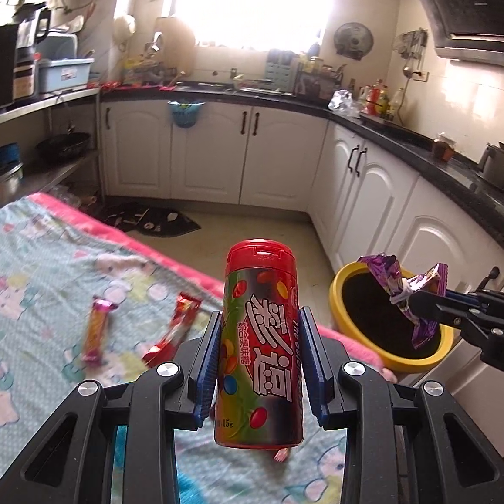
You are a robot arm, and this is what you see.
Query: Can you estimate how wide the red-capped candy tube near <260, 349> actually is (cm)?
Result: About 3.1 centimeters.
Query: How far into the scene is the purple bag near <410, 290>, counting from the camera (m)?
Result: About 0.165 meters.
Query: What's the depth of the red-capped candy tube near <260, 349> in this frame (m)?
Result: About 0.095 meters.
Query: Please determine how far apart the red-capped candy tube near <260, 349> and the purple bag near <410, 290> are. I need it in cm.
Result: About 12.8 centimeters.
